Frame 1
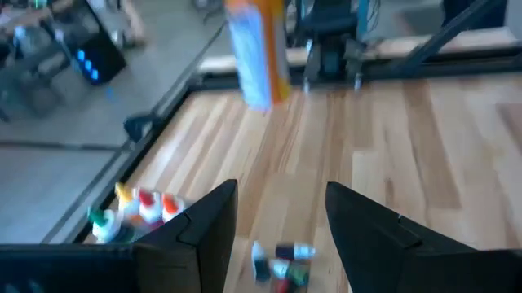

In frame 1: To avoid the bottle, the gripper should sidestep right.
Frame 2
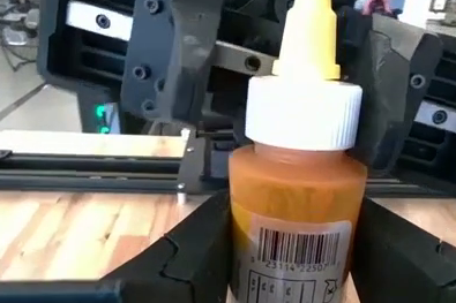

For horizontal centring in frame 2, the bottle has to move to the left.
